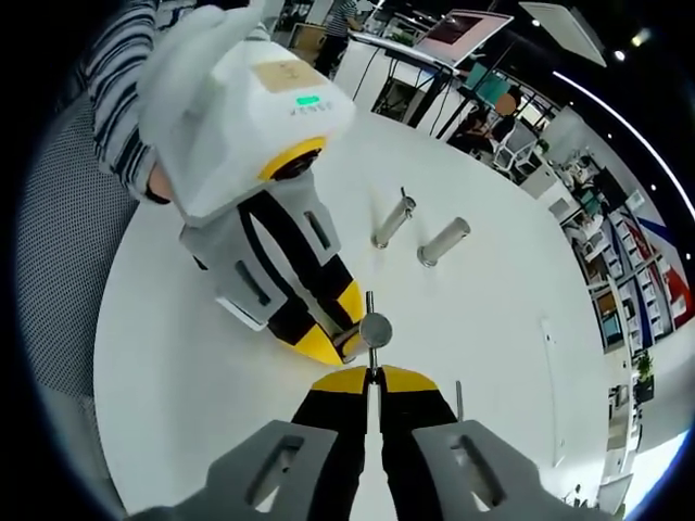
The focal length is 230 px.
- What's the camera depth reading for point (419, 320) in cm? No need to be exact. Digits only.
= 21
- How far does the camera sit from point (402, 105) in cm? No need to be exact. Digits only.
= 199
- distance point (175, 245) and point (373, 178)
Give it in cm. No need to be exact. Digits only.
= 25
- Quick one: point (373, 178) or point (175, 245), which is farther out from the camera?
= point (373, 178)
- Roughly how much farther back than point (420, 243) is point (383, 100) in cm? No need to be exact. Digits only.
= 155
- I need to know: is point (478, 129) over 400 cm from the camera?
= No
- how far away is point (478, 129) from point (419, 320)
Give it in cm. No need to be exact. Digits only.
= 240
